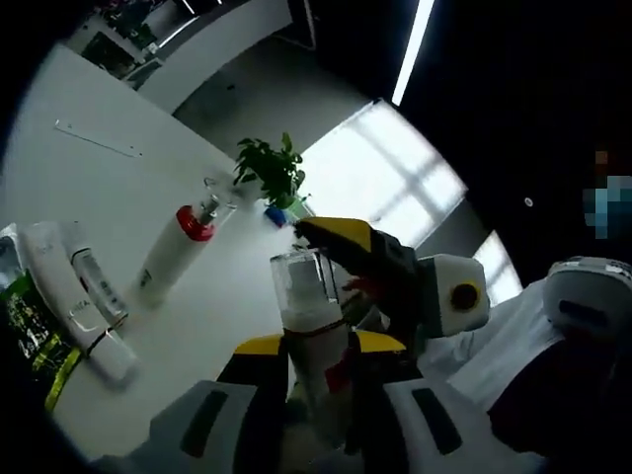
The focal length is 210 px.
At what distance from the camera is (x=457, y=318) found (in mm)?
143

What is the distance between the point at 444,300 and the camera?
15.2 cm

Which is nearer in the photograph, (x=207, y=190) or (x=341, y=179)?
(x=207, y=190)

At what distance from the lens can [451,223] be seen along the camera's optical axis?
2.283 metres

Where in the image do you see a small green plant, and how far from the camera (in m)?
(271,170), 0.870 m

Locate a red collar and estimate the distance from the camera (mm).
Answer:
(195, 224), 170 mm

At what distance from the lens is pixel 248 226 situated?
0.722 metres

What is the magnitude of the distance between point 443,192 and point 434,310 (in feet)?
9.064

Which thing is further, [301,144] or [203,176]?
[301,144]

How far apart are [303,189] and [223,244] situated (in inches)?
84.70

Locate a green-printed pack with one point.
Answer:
[31,326]

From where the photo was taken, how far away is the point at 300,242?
1248mm

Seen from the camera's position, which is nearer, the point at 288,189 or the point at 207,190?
the point at 207,190

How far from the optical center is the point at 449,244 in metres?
2.277

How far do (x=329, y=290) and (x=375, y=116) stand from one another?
2985 mm

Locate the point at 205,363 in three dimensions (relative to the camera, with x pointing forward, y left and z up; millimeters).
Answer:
(193, 140, -156)

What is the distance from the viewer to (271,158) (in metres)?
0.873

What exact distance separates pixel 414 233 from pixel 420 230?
0.300 ft

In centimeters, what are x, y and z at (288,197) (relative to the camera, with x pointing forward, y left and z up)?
(100.1, 15.1, 19.0)

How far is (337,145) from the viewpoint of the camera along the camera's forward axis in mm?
2495
